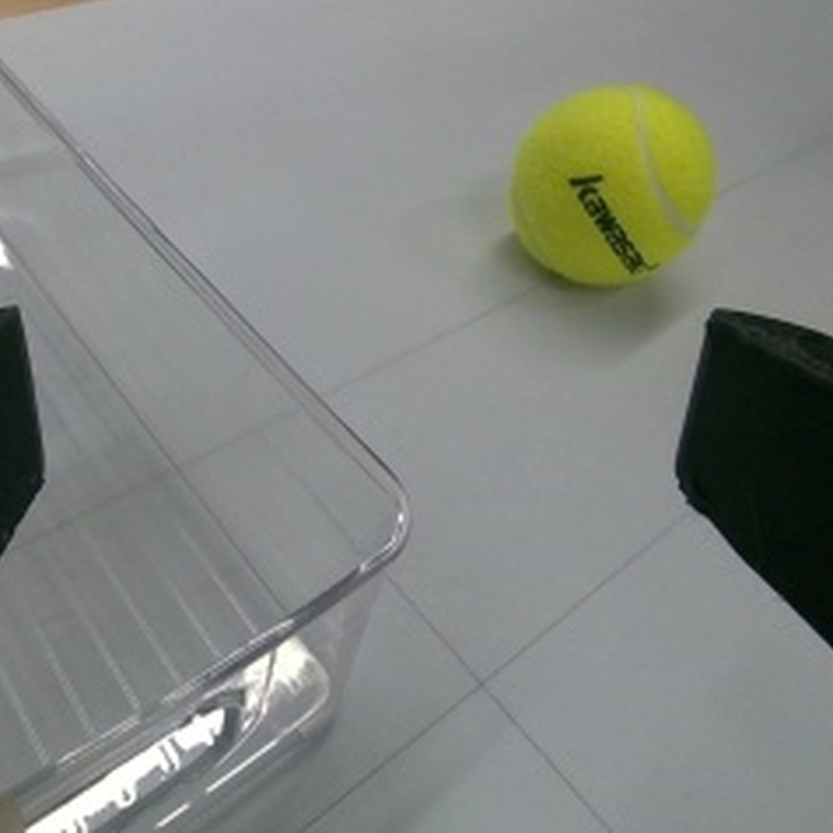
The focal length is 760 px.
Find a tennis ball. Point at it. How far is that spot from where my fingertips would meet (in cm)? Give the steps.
Where the fingertips would meet: pixel (345, 380), depth ~ 10.8 cm
Tennis ball: pixel (614, 169), depth ~ 23.5 cm
Forward = object depth - fingertip depth = 23.5 - 10.8 = 12.7 cm
Right of the fingertips ~ 8.9 cm
Down from the fingertips ~ -7.1 cm
Distance = sqrt(forward**2 + right**2 + down**2) = sqrt(12.7**2 + 8.9**2 + (-7.1)**2) = 17.1 cm
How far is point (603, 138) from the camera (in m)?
0.236
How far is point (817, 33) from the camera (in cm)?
47.6
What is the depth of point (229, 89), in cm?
35.6
